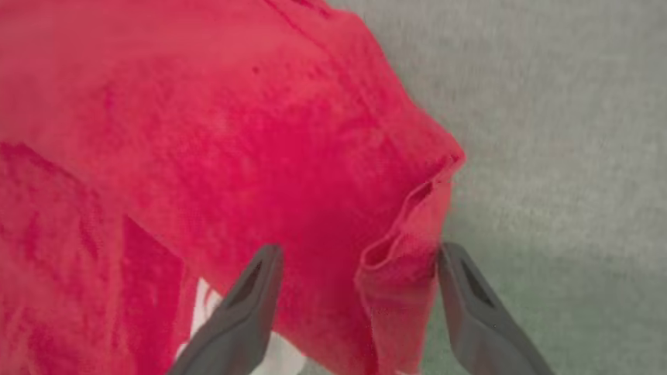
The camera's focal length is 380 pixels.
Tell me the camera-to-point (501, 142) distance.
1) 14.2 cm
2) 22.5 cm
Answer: 1)
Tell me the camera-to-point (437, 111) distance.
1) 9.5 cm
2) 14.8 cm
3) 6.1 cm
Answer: 2)
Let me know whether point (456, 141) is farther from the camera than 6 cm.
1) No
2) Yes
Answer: 2)
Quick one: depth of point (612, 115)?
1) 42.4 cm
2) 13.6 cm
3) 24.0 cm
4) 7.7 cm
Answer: 2)
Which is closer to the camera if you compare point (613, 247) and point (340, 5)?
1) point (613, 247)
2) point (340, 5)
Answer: 1)
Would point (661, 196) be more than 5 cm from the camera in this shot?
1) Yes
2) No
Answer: 1)
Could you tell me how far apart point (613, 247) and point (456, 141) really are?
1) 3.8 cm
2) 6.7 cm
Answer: 2)
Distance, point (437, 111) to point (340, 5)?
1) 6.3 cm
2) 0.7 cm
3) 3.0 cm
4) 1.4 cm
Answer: 1)
